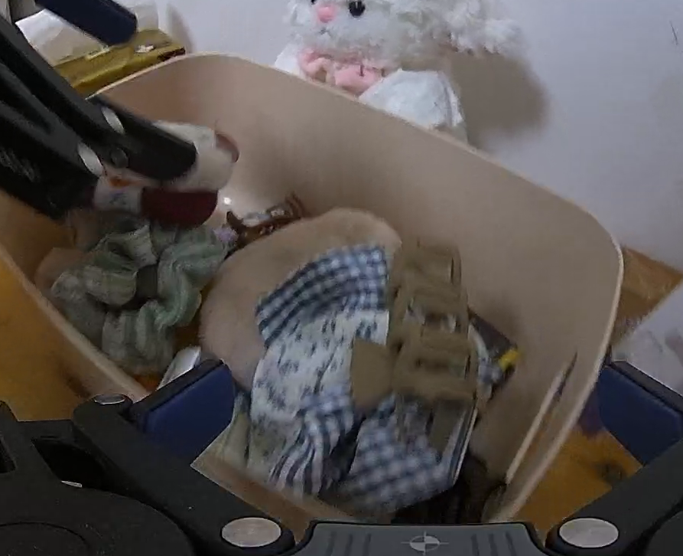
In this image, the depth of pixel 521,208 is roughly 29 centimeters.
Measured from the camera, pixel 242,168 is 41 centimeters away.
From where the picture was taken, pixel 210,313 is about 28 centimeters away.
Of pixel 616,302 and pixel 672,112, the more distant from the viewpoint is pixel 672,112.
In this image, the depth of pixel 367,192 is roughly 35 centimeters.
Seen from the camera, pixel 179,33 lies at a depth of 55 centimeters.
